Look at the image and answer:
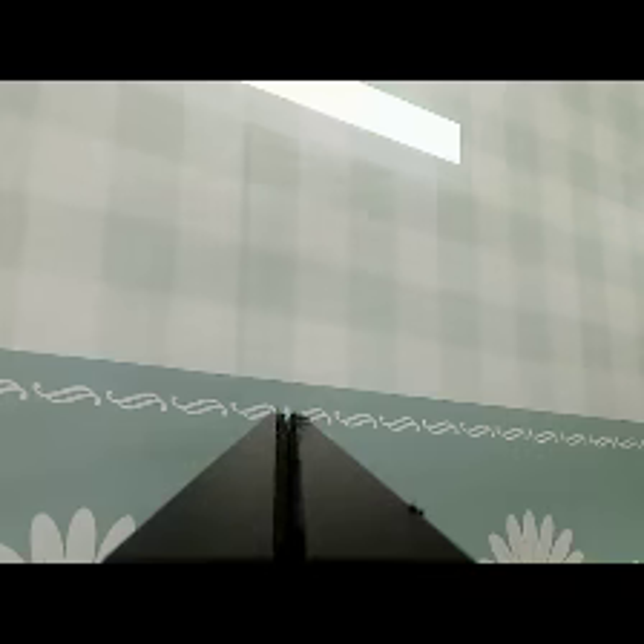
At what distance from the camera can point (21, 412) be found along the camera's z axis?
31.8cm

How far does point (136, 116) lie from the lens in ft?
1.242

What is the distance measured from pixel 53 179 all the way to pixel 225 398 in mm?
143

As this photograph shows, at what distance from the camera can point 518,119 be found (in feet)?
1.867

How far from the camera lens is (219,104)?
0.410m

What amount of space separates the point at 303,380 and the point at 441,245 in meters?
0.158

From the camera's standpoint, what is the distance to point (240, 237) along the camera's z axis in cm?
40.0

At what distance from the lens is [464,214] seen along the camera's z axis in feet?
1.675

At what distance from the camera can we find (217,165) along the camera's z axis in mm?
401

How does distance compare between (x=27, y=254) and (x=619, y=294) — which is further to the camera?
(x=619, y=294)

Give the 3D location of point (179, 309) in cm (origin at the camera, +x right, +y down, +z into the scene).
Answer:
(-6.5, -1.3, 37.1)

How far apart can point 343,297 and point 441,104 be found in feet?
0.622

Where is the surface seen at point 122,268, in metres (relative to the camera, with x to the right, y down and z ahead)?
(-0.092, -0.033, 0.358)

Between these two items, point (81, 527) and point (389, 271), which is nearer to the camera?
point (81, 527)

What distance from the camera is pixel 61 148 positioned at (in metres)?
0.352

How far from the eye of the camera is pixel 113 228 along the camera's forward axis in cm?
35.9

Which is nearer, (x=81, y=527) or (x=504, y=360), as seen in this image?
(x=81, y=527)

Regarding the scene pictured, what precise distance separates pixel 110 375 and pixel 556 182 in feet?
1.367

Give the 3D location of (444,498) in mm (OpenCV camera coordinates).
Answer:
(93, 107, 447)

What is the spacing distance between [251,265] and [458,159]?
209 millimetres

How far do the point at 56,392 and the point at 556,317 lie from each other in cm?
38.8
